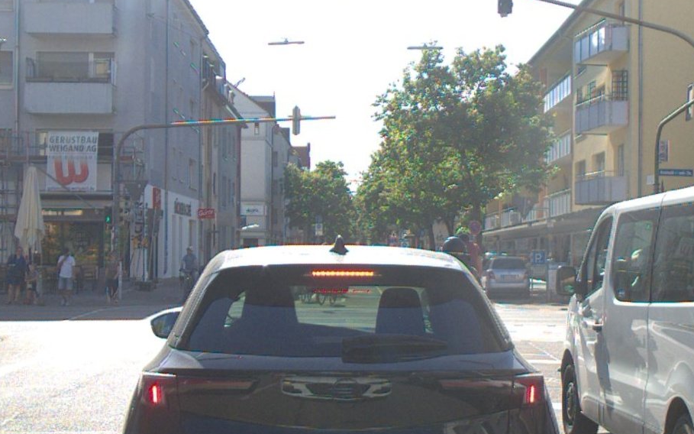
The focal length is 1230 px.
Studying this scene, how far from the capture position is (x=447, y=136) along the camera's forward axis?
53.6m

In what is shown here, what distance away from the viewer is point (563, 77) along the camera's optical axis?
68442mm

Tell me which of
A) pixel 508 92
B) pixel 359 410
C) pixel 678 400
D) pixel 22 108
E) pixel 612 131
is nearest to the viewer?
pixel 359 410

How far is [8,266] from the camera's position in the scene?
4438 centimetres

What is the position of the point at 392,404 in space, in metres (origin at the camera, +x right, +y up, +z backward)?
(0.17, -0.65, -4.45)

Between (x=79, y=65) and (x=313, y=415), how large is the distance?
146 feet

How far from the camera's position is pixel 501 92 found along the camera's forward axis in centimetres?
5345

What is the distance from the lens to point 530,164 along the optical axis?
5669 cm

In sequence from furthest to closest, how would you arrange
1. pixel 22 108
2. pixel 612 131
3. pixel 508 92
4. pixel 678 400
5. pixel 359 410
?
1. pixel 508 92
2. pixel 612 131
3. pixel 22 108
4. pixel 678 400
5. pixel 359 410

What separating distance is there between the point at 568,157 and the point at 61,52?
28.0 m

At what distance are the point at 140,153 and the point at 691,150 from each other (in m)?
21.0

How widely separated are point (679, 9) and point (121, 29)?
69.8ft

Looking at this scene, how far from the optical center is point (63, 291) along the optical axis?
122ft

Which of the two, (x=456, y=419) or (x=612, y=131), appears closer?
(x=456, y=419)

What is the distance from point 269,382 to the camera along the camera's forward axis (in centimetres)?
449

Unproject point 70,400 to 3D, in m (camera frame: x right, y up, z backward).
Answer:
(-2.85, -1.81, -12.77)

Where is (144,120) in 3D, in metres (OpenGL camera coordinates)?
(-7.67, 3.48, -47.04)

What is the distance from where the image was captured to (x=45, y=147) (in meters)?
47.4

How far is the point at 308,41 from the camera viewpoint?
47166mm

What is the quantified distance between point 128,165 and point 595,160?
2098 cm

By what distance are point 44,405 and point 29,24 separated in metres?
35.4

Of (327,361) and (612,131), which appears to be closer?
(327,361)
